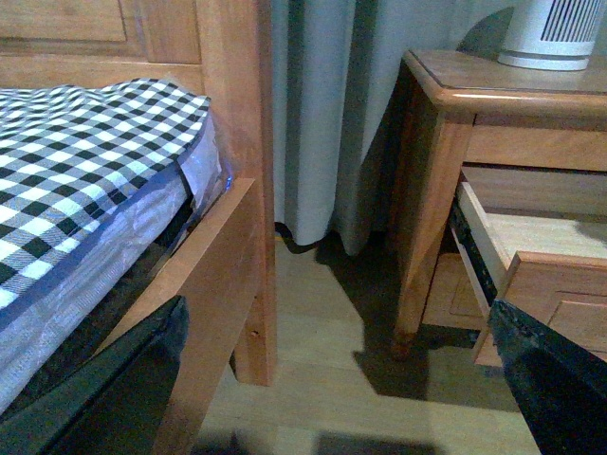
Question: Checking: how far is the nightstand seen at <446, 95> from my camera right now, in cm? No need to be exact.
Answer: 42 cm

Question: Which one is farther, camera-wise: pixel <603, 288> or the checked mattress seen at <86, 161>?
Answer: pixel <603, 288>

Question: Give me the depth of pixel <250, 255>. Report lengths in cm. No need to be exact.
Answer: 44 cm

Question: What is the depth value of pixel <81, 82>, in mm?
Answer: 409 mm

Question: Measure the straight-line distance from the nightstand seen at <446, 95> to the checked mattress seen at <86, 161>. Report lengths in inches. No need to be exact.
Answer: 14 in

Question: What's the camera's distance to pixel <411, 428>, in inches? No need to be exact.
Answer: 23 in

